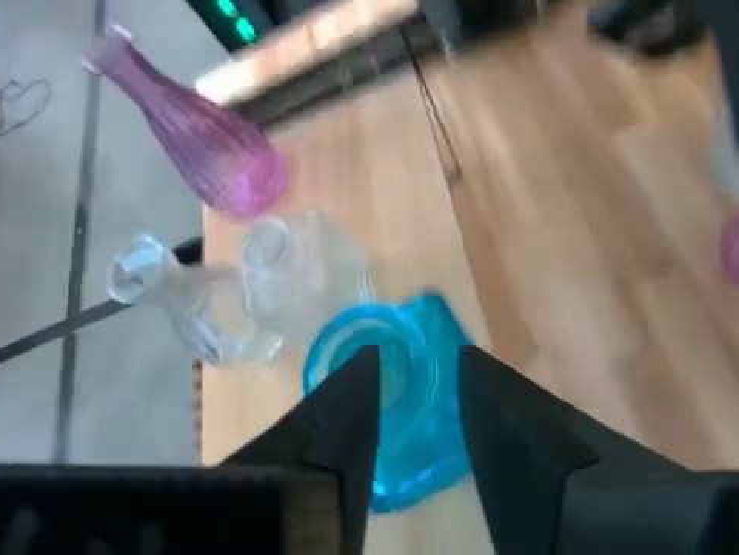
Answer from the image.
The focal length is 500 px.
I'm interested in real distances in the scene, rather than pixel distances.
[request] Any idea how far the spot at pixel (508, 287) is from the spot at pixel (719, 221)?
[reply] 17.4 centimeters or so.
[request] Compare the depth of the spot at pixel (316, 262) and the spot at pixel (508, 287); which is closer to the camera?
[reply] The spot at pixel (316, 262) is the nearer one.
[request] Is the spot at pixel (719, 221) less than 89 centimeters away from where the picture was taken? (Y/N)
[reply] Y.
[request] How far is the spot at pixel (145, 284) from me, looking through this camera?
[reply] 24.8 centimeters or so.
[request] How far is the spot at pixel (316, 262) from the spot at pixel (476, 127)?
[reply] ~33.6 centimeters
[request] Next: the spot at pixel (46, 336) or the spot at pixel (476, 127), which is closer to the camera?
[reply] the spot at pixel (476, 127)
